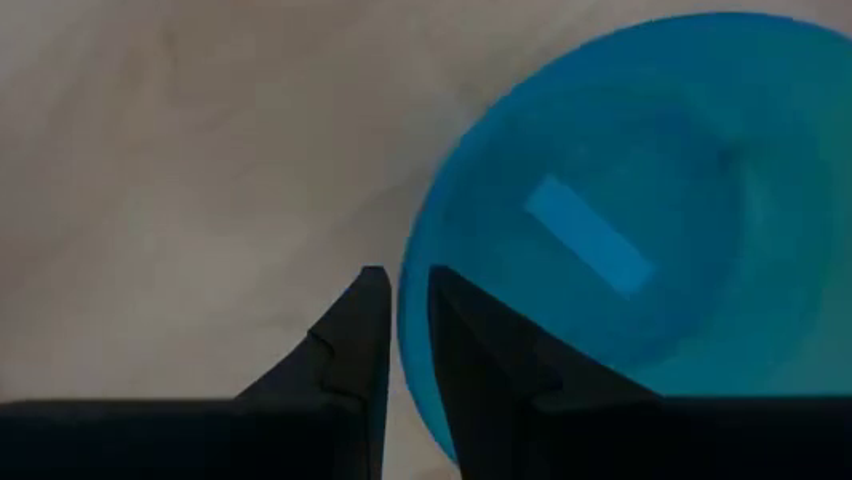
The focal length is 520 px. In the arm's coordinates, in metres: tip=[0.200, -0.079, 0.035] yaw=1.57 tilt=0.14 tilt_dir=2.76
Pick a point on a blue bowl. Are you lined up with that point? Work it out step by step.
Blue bowl: at (646, 208)
Spot straight below the gripper: (388, 227)
Offset right in the picture ~ 0.074 m
Offset up in the picture ~ 0.006 m
Picture right, in the arm's axes = (cos(yaw), sin(yaw)) = (cos(1.57), sin(1.57)) = (0.001, 1.000)
Picture up, in the arm's axes = (-sin(yaw), cos(yaw)) = (-1.000, 0.001)
Move = offset right * picture right + offset up * picture up = 0.074 * (0.001, 1.000) + 0.006 * (-1.000, 0.001) = (-0.006, 0.074) m
Target = tip + move = (0.200, -0.079) + (-0.006, 0.074) = (0.194, -0.005) m
Distance to move = sqrt((-0.006)**2 + 0.074**2) = 0.074 m
Lined up (within 0.02 m)? 0.074 >= 0.02, so no
